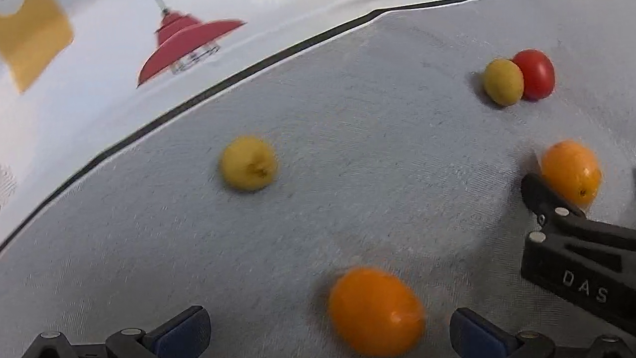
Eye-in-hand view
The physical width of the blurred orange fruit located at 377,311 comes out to 4.1 centimetres.
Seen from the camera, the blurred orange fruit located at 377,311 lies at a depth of 13.4 centimetres.
